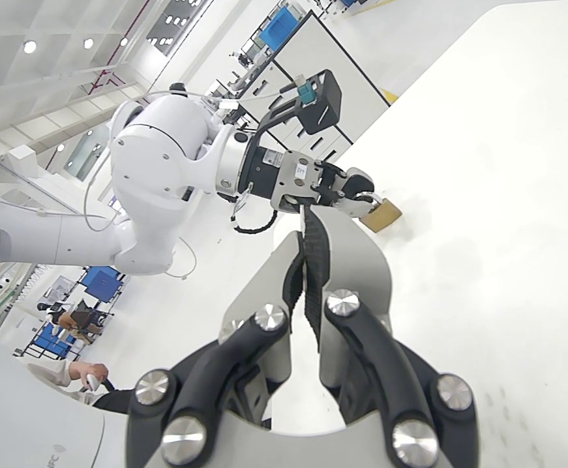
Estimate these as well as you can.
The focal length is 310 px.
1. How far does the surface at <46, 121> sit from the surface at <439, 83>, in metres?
approx. 7.0 metres
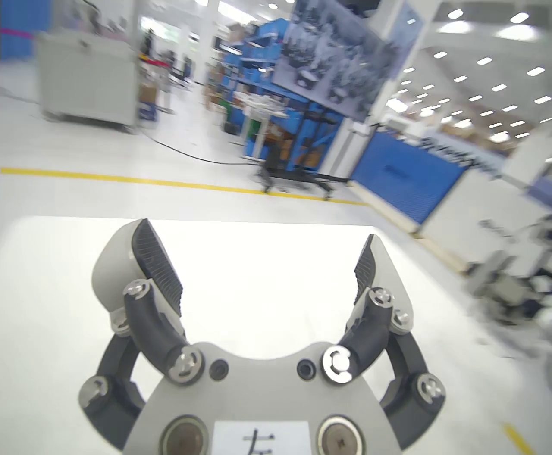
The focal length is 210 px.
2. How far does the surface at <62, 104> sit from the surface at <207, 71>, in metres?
approx. 4.8 metres
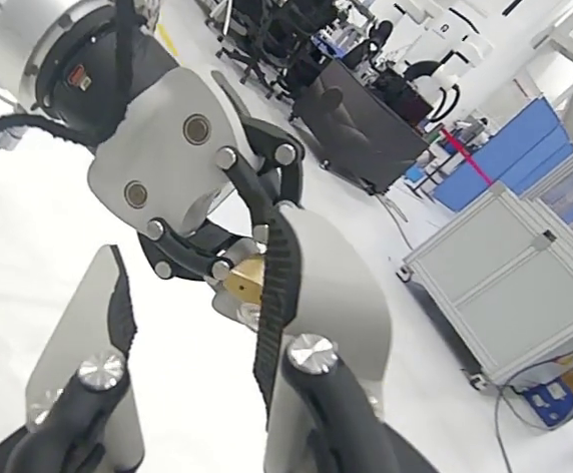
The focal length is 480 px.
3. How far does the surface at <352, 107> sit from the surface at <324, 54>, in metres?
approx. 1.1 metres
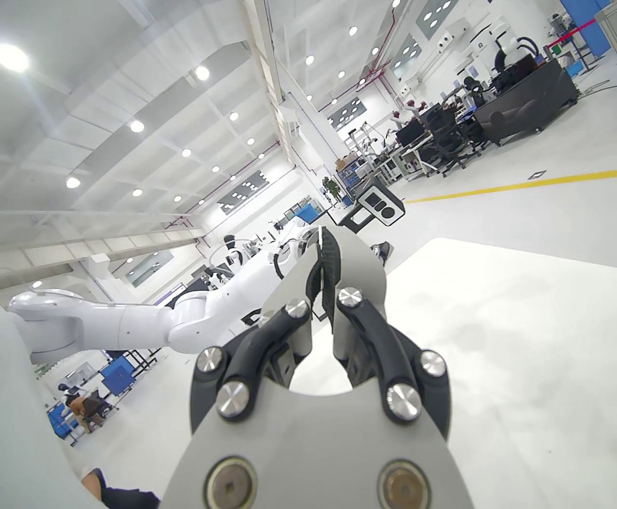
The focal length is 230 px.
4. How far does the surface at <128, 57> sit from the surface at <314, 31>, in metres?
approx. 3.3 metres
